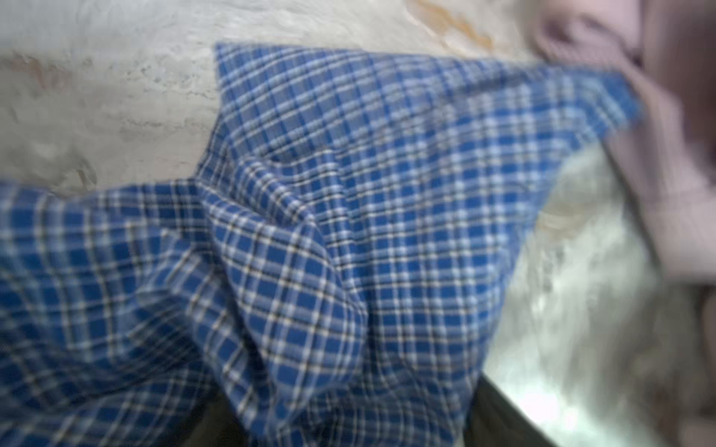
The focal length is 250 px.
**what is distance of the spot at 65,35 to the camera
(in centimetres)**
~13.7 cm.

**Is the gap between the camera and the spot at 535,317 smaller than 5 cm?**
No.

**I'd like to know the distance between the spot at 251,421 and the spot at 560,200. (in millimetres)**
~123 mm.

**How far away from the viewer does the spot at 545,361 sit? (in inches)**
~3.7 in.

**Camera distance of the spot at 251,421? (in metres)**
~0.063 m.

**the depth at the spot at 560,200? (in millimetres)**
~96 mm.

